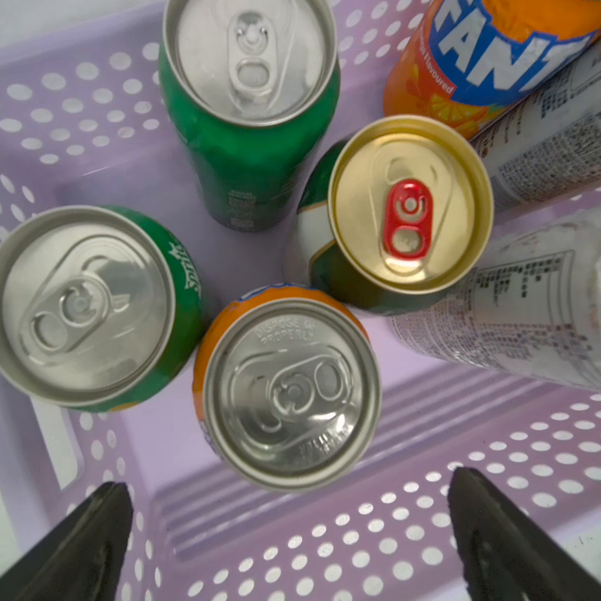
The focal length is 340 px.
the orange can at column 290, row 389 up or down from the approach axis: Up
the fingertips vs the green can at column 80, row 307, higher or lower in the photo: Lower
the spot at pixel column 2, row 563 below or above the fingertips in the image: Below
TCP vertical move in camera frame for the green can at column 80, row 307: Up
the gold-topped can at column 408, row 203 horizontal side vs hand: Right
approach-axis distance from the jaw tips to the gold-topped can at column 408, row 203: 44 mm
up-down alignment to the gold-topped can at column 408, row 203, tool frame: 66 mm up
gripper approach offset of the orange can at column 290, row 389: 16 mm
